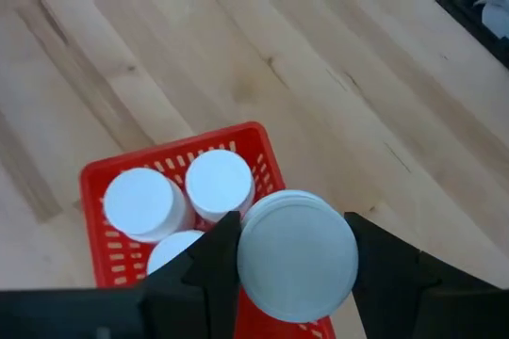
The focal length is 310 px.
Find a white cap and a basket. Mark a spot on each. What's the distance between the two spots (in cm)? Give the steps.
White cap: at (298, 250), depth ≈ 8.5 cm
Basket: at (121, 254), depth ≈ 17.8 cm
Gap in the image plane ≈ 9.8 cm
Depth gap = 17.8 − 8.5 = 9.3 cm
Straight-line distance = √(gap in the image plane² + depth gap²) = √(9.8² + 9.3²) = 13.5 cm
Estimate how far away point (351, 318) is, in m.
0.219
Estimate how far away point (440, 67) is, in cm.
28.4
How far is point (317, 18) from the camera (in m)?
0.289
